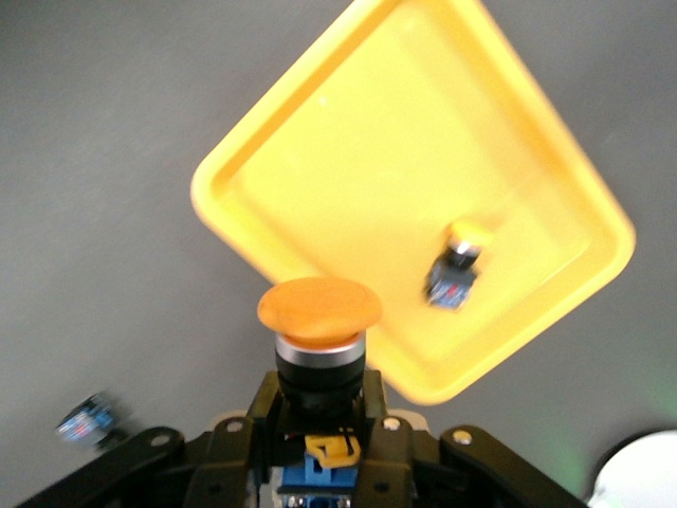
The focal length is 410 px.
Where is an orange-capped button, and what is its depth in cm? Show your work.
Location: (321, 312)
Edges: (258, 313), (380, 313)
Size in the image = 380 − 258 = 122 px
True size ≈ 3.8 cm
Depth = focal length × true size ÷ size in the image = 410 × 3.8 ÷ 122 = 12.8 cm
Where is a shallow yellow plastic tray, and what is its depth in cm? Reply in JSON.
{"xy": [409, 126], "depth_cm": 34.9}
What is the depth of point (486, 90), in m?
0.342
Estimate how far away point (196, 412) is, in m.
0.455
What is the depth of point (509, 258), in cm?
40.2
